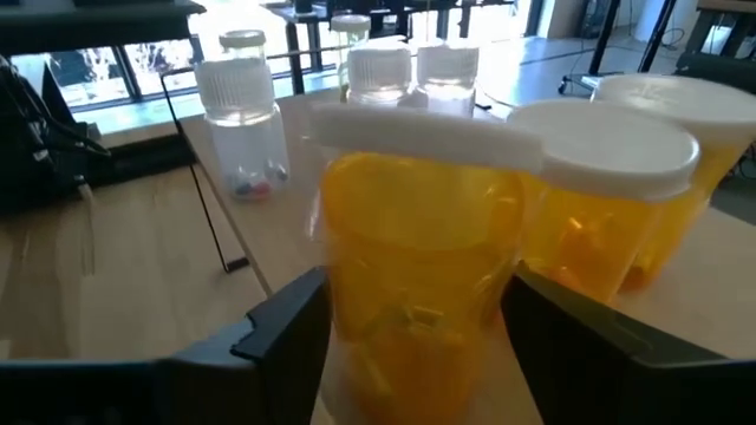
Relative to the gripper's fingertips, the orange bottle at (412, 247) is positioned 0.4 centimeters to the left, 1.8 centimeters up and 1.7 centimeters back.
